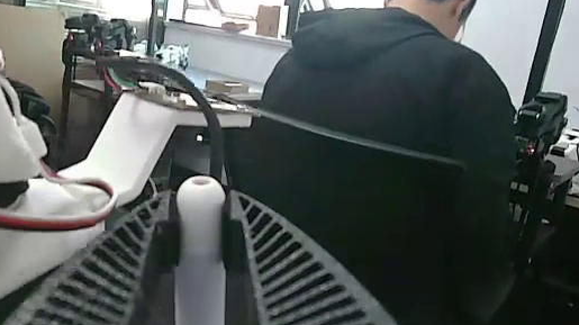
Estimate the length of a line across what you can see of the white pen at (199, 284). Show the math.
True span ≈ 1.3 cm
Endpoints: (174, 284), (225, 284)
Span in pixels = 225 - 174 = 51 px
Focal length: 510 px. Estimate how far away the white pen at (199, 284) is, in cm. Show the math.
Depth = focal length × true span / span in pixels = 510 × 1.3 / 51 = 13.0 cm
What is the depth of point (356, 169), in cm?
67.1
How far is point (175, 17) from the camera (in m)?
3.153
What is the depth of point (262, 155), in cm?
76.3
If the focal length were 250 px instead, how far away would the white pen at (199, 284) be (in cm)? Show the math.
Depth = focal length × true span / span in pixels = 250 × 1.3 / 51 = 6.4 cm
